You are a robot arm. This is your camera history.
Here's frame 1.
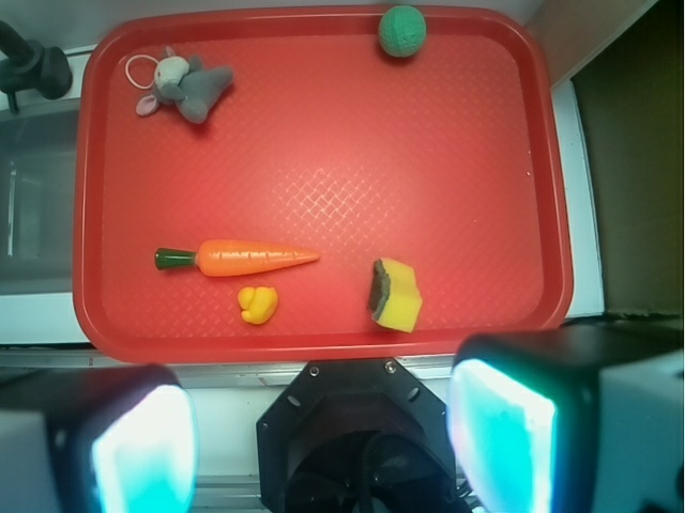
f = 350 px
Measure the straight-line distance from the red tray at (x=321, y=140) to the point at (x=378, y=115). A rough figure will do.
about 55 millimetres

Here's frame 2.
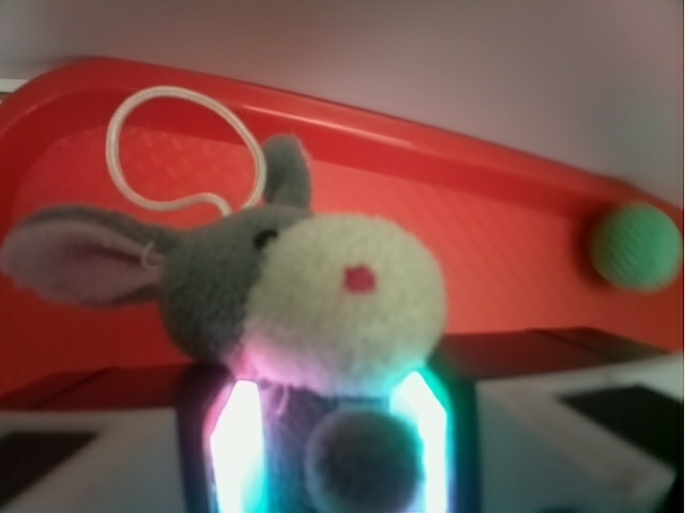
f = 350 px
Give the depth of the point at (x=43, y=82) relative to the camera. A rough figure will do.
about 109 millimetres

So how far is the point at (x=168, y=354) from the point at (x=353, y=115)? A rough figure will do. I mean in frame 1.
about 252 millimetres

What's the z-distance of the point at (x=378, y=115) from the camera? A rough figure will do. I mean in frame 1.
about 307 millimetres

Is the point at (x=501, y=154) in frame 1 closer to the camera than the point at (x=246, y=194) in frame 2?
no

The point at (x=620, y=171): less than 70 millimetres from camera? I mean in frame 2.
no

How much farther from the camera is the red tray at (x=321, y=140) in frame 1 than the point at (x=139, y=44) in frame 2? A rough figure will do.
194 millimetres

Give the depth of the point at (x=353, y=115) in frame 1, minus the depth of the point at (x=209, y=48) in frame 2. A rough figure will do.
195 millimetres

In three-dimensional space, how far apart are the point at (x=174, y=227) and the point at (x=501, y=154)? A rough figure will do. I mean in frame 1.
about 292 millimetres

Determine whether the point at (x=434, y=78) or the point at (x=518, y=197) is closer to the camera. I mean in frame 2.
the point at (x=434, y=78)

